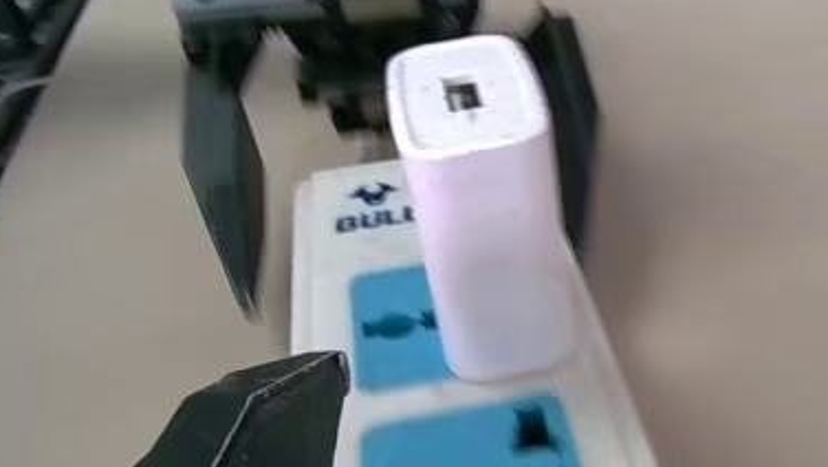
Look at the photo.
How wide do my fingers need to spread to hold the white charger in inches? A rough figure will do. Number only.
1
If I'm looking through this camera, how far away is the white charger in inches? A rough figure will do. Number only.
6
